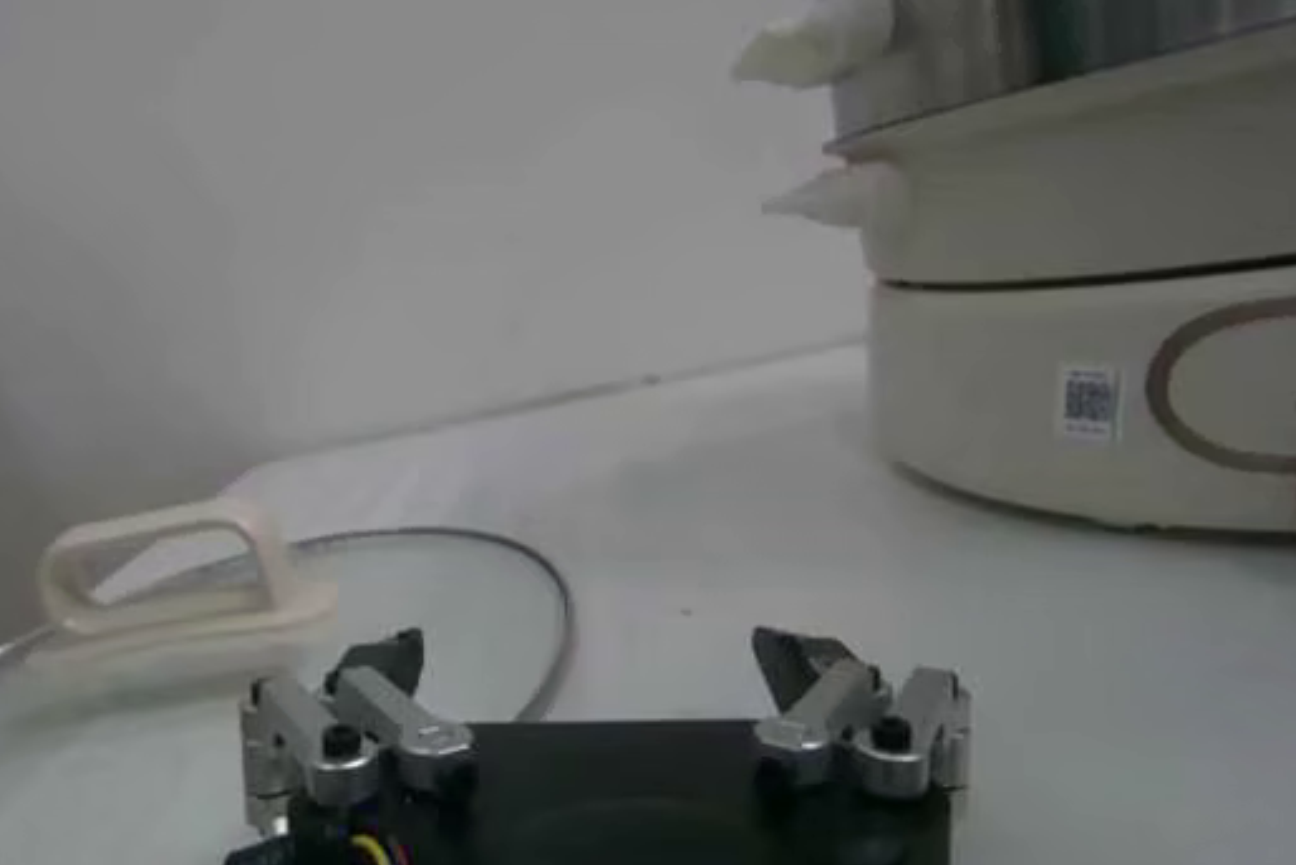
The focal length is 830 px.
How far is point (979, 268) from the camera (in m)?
0.281
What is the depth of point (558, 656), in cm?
28.3
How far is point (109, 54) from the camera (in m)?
0.634
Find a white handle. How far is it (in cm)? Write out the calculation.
Location: (263, 603)
Opposite edges: (38, 574), (287, 559)
Size in pixels = sqrt((287 - 38)**2 + (574 - 559)**2) = 249 px
True size ~ 8.7 cm
Depth = focal length * true size / size in pixels = 830 * 8.7 / 249 = 29.0 cm
